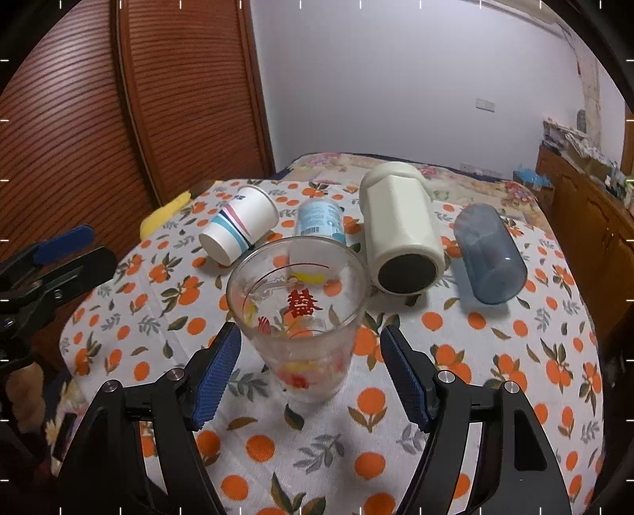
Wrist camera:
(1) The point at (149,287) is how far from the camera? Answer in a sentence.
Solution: The range from the camera to the point at (149,287) is 26.1 centimeters.
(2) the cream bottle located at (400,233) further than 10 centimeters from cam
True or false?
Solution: True
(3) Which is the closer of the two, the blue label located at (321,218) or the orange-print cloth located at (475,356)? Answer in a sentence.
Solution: In the depth comparison of the blue label located at (321,218) and the orange-print cloth located at (475,356), the closer one is the orange-print cloth.
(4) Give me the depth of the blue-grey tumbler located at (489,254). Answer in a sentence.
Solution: The blue-grey tumbler located at (489,254) has a depth from the camera of 18.2 centimeters.
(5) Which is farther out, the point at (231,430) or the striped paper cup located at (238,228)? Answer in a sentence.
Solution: Of the point at (231,430) and the striped paper cup located at (238,228), the more remote from the camera is the striped paper cup located at (238,228).
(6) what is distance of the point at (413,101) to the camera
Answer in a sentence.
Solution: In camera coordinates, the point at (413,101) has a depth of 152.0 centimeters.
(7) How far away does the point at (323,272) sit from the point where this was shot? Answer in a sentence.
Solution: The distance from the camera to the point at (323,272) is 13.2 centimeters.
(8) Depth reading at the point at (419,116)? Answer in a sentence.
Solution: The camera sees the point at (419,116) at a depth of 158.9 centimeters.
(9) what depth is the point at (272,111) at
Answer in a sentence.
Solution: From the lens, the point at (272,111) is about 200.1 centimeters away.
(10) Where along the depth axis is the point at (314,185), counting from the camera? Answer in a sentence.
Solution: In camera coordinates, the point at (314,185) has a depth of 42.1 centimeters.
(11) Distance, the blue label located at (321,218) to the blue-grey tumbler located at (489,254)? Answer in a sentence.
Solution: The segment joining the blue label located at (321,218) and the blue-grey tumbler located at (489,254) has a length of 16.9 centimeters.
